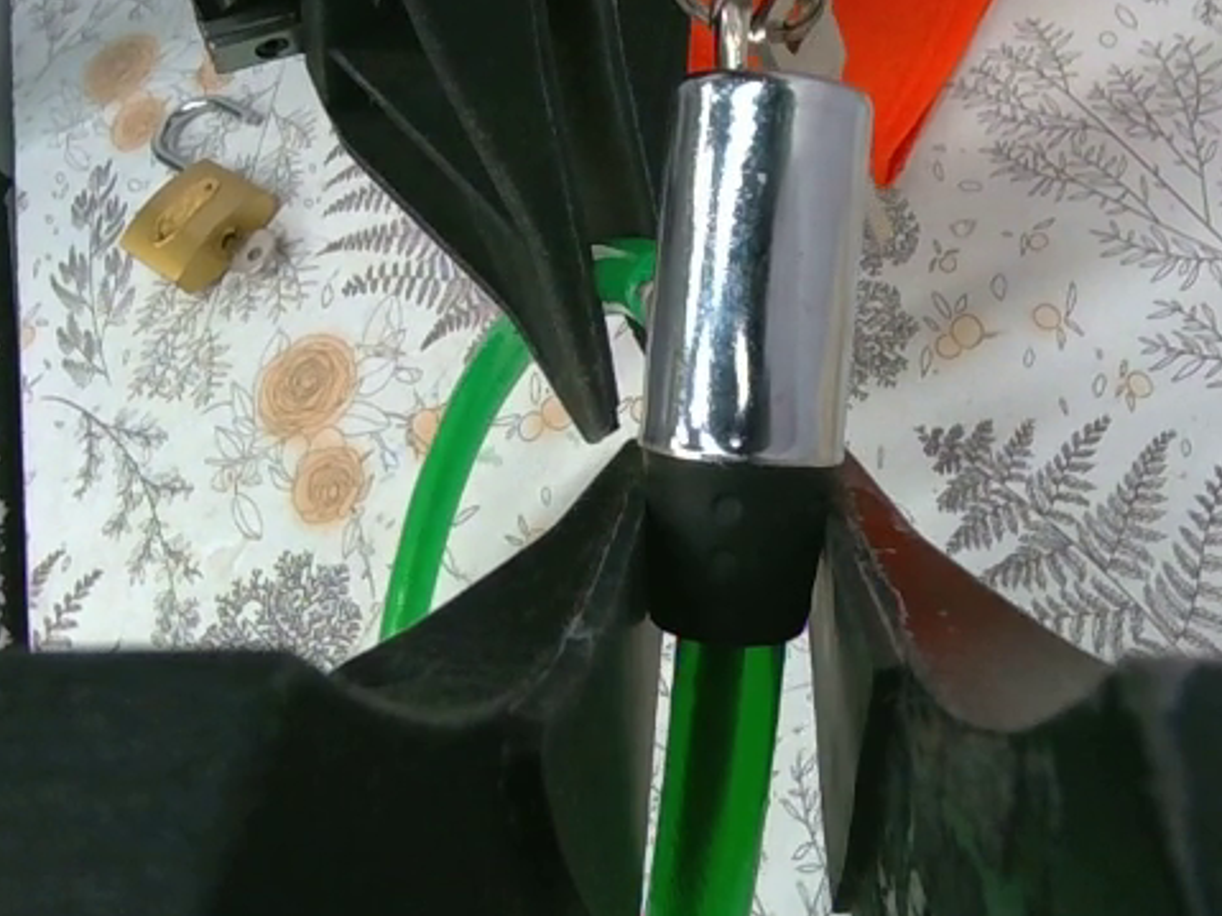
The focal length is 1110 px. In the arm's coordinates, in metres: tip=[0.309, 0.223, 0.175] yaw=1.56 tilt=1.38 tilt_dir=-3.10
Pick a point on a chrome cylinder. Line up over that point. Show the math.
Chrome cylinder: pixel (766, 169)
Where the gripper would land: (736, 469)
Gap right in the image ≈ 0.015 m
Gap up in the image ≈ 0.012 m
Image right, in the arm's axes = (cos(yaw), sin(yaw)) = (cos(1.56), sin(1.56)) = (0.011, 1.000)
Image up, in the arm's axes = (-sin(yaw), cos(yaw)) = (-1.000, 0.011)
Move = gap right * image right + gap up * image up = 0.015 * (0.011, 1.000) + 0.012 * (-1.000, 0.011) = (-0.012, 0.015) m
Goal = tip + move = (0.309, 0.223) + (-0.012, 0.015) = (0.297, 0.238) m
Distance to move = sqrt((-0.012)^2 + 0.015^2) = 0.019 m
Lined up already (within 0.02 m)? 0.019 < 0.02, so yes
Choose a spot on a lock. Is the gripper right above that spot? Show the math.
Lock: pixel (210, 213)
Where the gripper would land: (736, 469)
Gap right in the image ≈ -0.242 m
Gap up in the image ≈ 0.182 m
Image right, in the arm's axes = (cos(yaw), sin(yaw)) = (cos(1.56), sin(1.56)) = (0.011, 1.000)
Image up, in the arm's axes = (-sin(yaw), cos(yaw)) = (-1.000, 0.011)
Move = gap right * image right + gap up * image up = -0.242 * (0.011, 1.000) + 0.182 * (-1.000, 0.011) = (-0.185, -0.240) m
Goal = tip + move = (0.309, 0.223) + (-0.185, -0.240) = (0.124, -0.017) m
Distance to move = sqrt((-0.185)^2 + (-0.240)^2) = 0.303 m
Lined up (within 0.02 m)? 0.303 >= 0.02, so no
